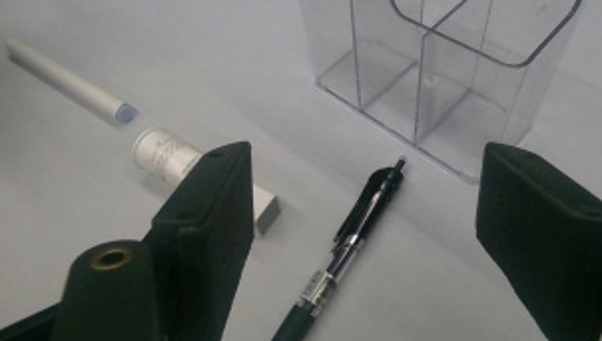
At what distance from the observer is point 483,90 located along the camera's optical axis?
0.569 ft

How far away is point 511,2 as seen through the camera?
0.661ft

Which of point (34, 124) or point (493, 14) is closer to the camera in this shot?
point (493, 14)

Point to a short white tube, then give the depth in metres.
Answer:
[166, 150], 0.238 metres

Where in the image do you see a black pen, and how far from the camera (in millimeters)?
[341, 256], 209 millimeters

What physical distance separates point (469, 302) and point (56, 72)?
30.5 cm

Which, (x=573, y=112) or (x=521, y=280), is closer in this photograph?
(x=521, y=280)

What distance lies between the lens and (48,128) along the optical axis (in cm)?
29.6

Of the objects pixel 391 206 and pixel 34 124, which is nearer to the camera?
pixel 391 206

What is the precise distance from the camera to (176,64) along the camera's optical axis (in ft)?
1.034

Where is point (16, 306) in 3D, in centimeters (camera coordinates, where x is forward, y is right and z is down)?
(22.8, -14.3, 6.8)

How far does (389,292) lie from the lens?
20.4 centimetres

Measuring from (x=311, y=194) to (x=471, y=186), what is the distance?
85mm

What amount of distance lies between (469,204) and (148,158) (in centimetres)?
17.3

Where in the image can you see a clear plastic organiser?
(443,26)

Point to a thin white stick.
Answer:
(66, 86)

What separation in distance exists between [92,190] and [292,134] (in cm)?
12.3

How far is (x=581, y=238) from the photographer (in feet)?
0.208

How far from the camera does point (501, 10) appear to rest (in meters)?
0.208

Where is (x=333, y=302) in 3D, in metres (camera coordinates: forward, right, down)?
(0.205, 0.016, 0.061)

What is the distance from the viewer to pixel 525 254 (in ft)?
0.257
